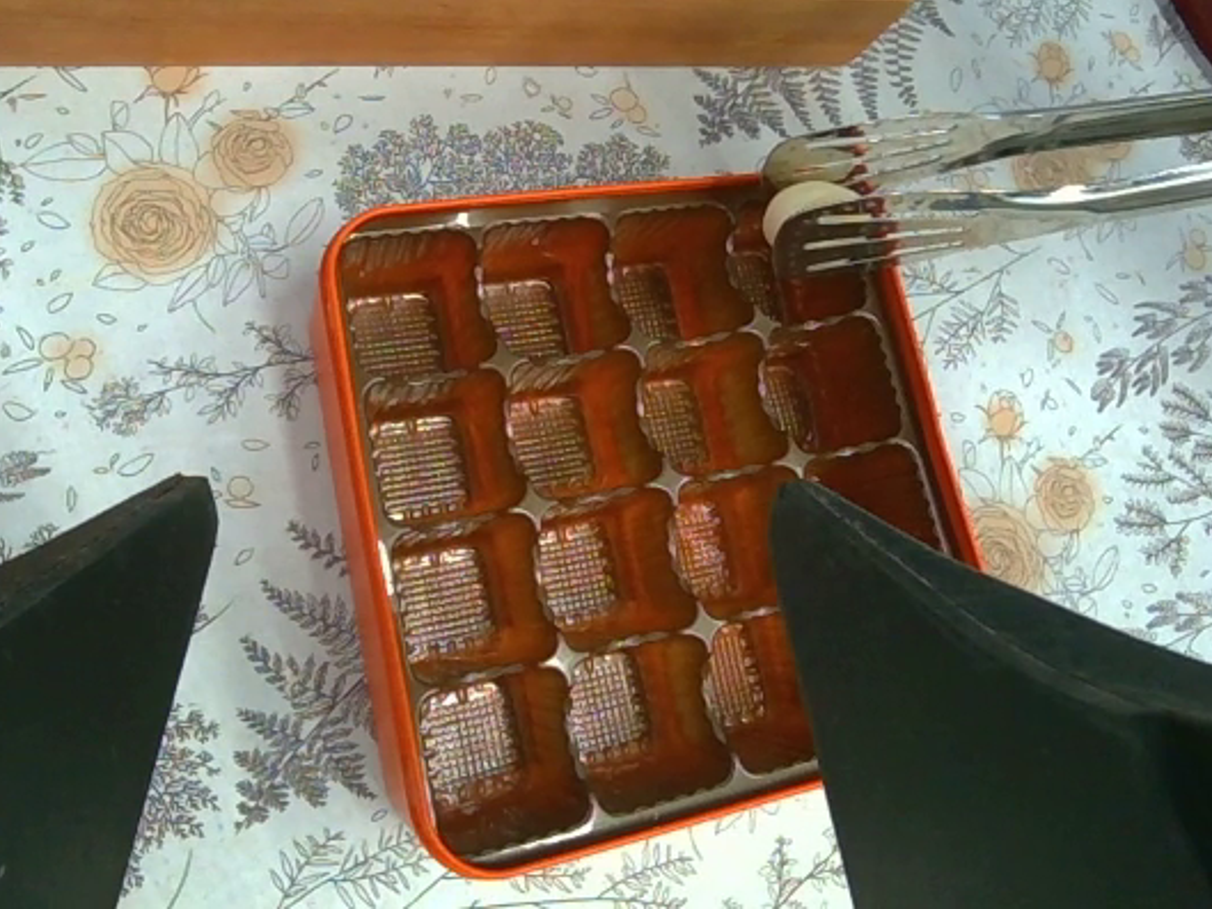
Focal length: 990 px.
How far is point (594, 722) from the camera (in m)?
0.308
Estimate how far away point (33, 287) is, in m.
0.307
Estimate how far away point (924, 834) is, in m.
0.096
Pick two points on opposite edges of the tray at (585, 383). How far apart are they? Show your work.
Actual span ≈ 18.2 cm
Opposite edges: (603, 190), (704, 816)
Span in pixels = √((704 − 603)² + (816 − 190)²) = 634 px
